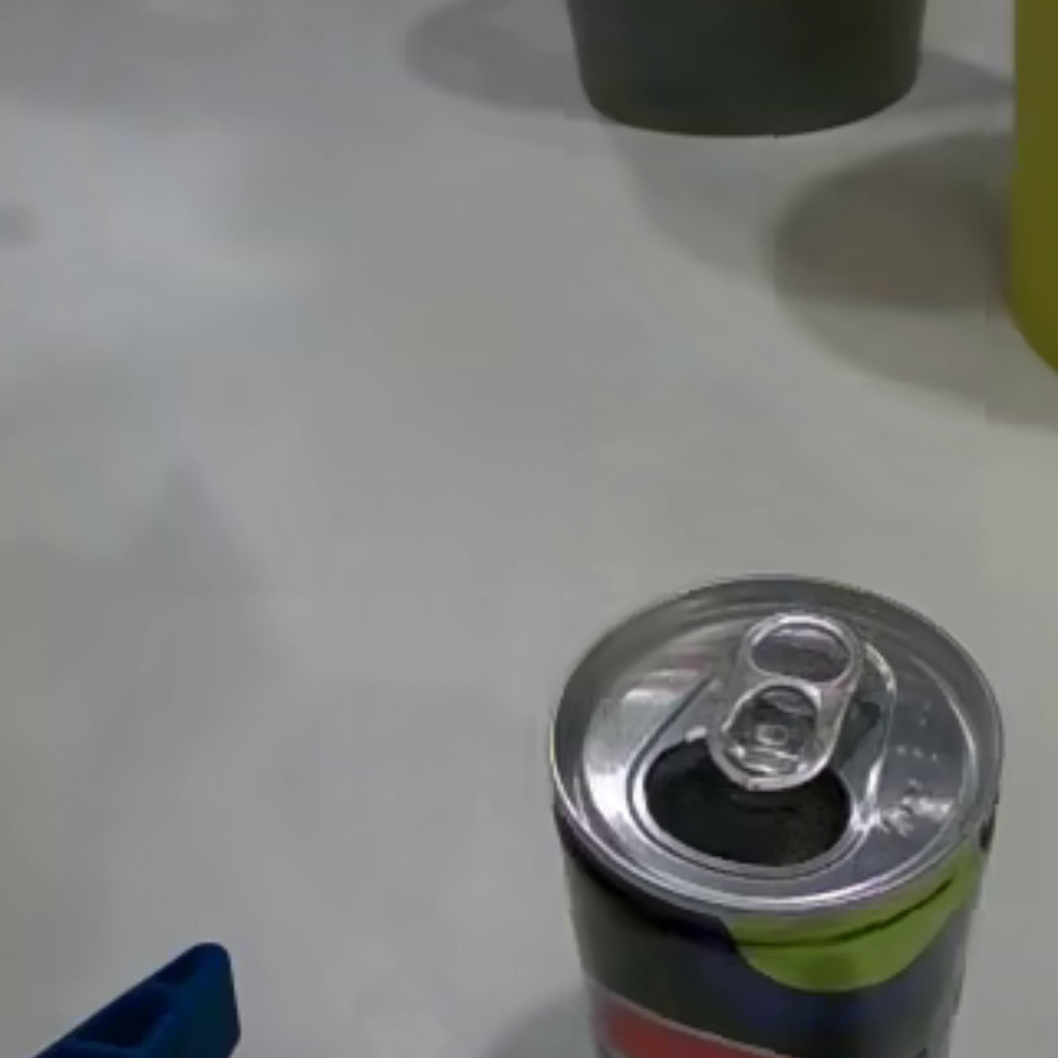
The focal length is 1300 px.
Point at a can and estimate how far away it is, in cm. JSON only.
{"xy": [776, 937], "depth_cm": 13.2}
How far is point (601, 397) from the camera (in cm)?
39.2
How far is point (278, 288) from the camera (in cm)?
44.8
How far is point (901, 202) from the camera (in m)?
0.49
